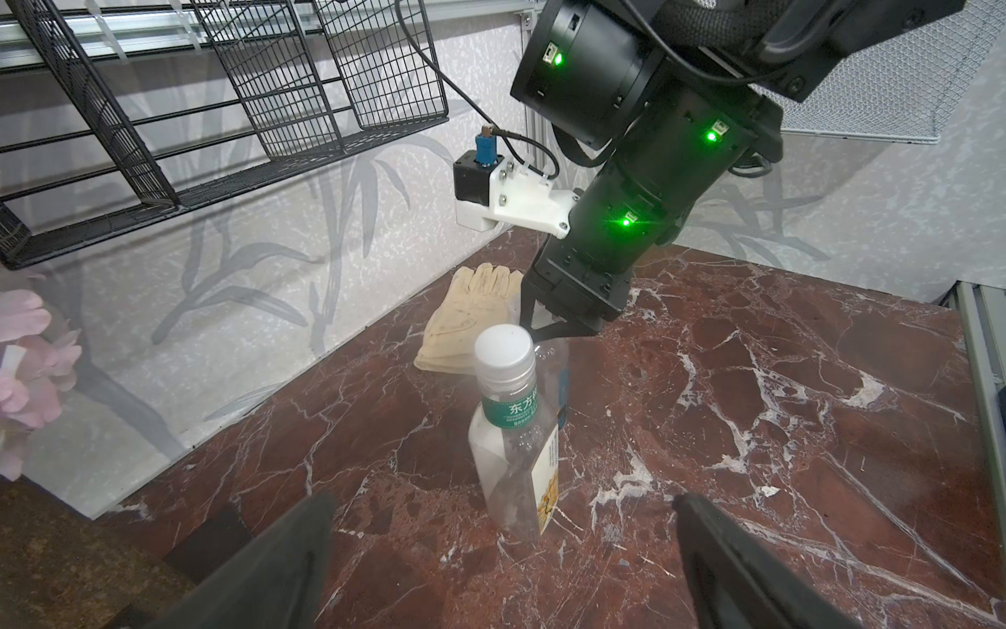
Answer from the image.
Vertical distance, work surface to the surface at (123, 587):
9.3 cm
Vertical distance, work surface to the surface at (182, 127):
30.9 cm
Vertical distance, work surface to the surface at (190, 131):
30.4 cm
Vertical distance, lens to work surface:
36.0 cm
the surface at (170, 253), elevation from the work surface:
20.0 cm
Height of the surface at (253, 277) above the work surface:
13.6 cm
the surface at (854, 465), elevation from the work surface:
0.0 cm
